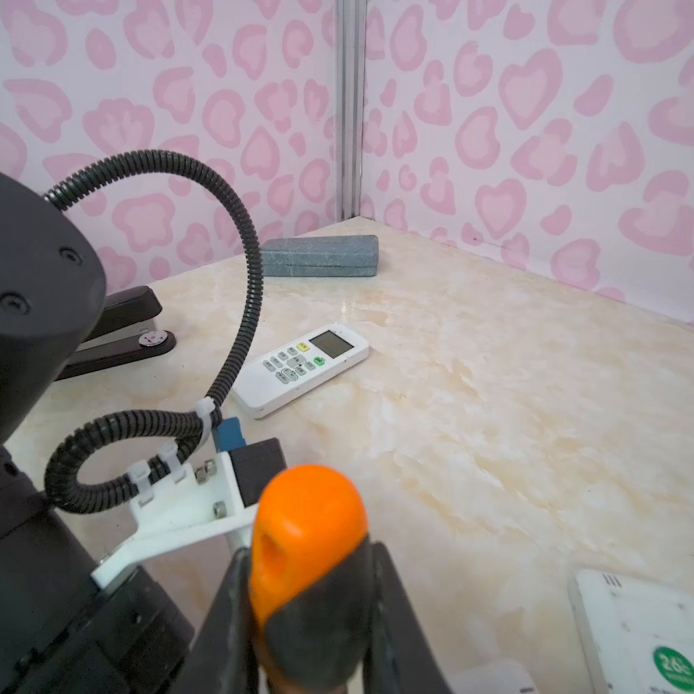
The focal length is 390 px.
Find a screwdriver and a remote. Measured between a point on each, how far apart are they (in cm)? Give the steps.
Screwdriver: pixel (313, 553), depth ≈ 6.9 cm
Remote: pixel (279, 377), depth ≈ 33.0 cm
Offset across the image ≈ 2.5 cm
Depth offset = 33.0 − 6.9 = 26.1 cm
Distance = √(offset across the image² + depth offset²) = √(2.5² + 26.1²) = 26.2 cm
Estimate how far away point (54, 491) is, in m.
0.137
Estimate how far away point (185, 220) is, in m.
0.610
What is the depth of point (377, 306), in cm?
45.0
